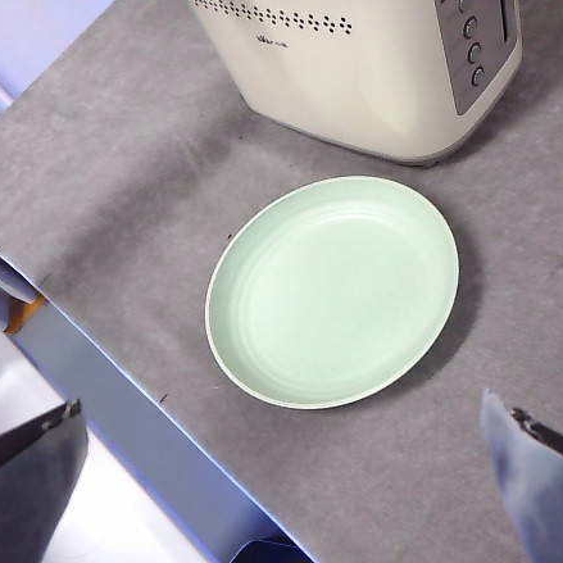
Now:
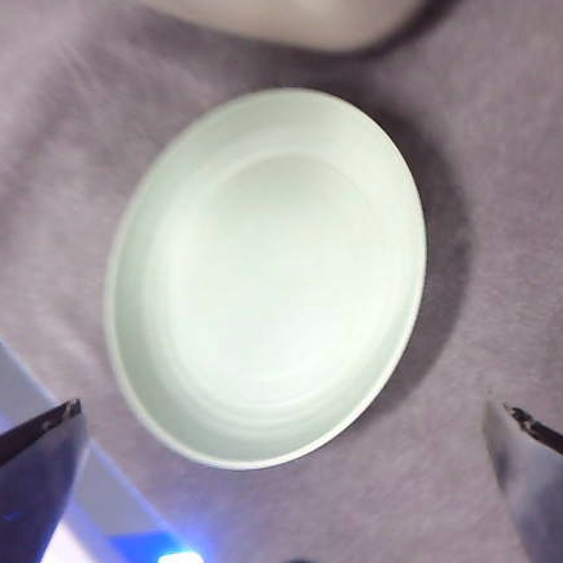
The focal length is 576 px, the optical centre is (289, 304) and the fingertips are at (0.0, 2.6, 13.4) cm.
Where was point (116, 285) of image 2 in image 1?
[214, 288]
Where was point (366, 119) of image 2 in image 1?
[424, 200]
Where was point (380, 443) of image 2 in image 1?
[409, 405]
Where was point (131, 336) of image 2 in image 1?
[219, 325]
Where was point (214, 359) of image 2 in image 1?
[283, 347]
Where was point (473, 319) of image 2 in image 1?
[482, 330]
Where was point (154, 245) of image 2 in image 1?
[246, 266]
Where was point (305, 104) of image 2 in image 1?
[381, 187]
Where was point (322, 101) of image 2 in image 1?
[393, 186]
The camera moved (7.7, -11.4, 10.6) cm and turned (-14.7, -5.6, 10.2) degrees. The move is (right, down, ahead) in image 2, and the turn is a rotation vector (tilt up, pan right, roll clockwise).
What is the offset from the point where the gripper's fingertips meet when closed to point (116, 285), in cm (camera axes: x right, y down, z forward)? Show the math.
In image 1: (214, 288)
Lens distortion: small
Corrected for the turn = (214, 288) rotated by (14.7, 5.6, -10.2) degrees = (254, 146)
Disparity in y = 146 - 285 = -139 px
Pixels from centre = 146 - 304 = -158 px
Depth = (focal length × move down - pixels from centre × move ahead) / disparity = (576 × (-11.4) - (-158) × 10.6) / (-139) = (-6566.4 - (-1674.8)) / (-139) = -4891.6 / (-139) = 35.2 cm
Right of the camera = (x - centre x) × depth / focal length = (116 - 289) × 35.2 / 576 = -10.6 cm
Down from the camera = (y - centre y) × depth / focal length = (285 - 304) × 35.2 / 576 = -1.2 cm
Offset = (right, down, depth) - fingertips = (-10.6, -1.2, 35.2) - (0.0, 2.6, 13.4) = (-10.6, -3.8, 21.8) cm
Would the fingertips close on that exact spot? no
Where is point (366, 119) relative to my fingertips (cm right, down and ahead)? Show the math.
In image 1: (424, 200)
Lens distortion: small
Corrected for the turn = (424, 200) rotated by (14.7, 5.6, -10.2) degrees = (463, 0)
Disparity in y = 0 - 119 = -119 px
Pixels from centre = 0 - 304 = -304 px
Depth = (focal length × move down - pixels from centre × move ahead) / disparity = (576 × (-11.4) - (-304) × 10.6) / (-119) = (-6566.4 - (-3222.4)) / (-119) = -3344 / (-119) = 28.1 cm
Right of the camera = (x - centre x) × depth / focal length = (366 - 289) × 28.1 / 576 = 3.8 cm
Down from the camera = (y - centre y) × depth / focal length = (119 - 304) × 28.1 / 576 = -9.0 cm
Offset = (right, down, depth) - fingertips = (3.8, -9.0, 28.1) - (0.0, 2.6, 13.4) = (3.8, -11.6, 14.7) cm
Would the fingertips close on that exact spot? no
